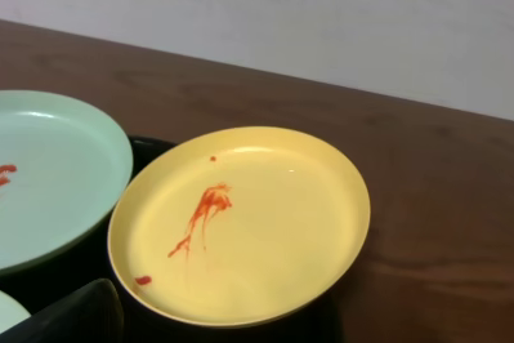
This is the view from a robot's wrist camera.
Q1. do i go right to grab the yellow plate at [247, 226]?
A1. No.

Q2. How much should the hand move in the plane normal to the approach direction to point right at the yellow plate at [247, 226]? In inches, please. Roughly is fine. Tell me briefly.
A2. Shift 2 in to the left and 4 in down.

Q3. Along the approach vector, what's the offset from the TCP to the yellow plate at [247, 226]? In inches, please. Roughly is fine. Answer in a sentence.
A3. In the gripper's forward direction, the gap from the tips to the yellow plate at [247, 226] measures 7 in.

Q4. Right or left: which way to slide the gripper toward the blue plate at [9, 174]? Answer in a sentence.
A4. Relative to the end effector, the blue plate at [9, 174] falls on the left.

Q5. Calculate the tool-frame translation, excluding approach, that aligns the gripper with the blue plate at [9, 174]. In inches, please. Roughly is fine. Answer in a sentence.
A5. The gripper should go 9 in to the left and 3 in down.

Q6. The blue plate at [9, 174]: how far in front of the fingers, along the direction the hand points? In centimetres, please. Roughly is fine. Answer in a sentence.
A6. In the pointing direction, the distance still to close between the jaws and the blue plate at [9, 174] is 21 cm.

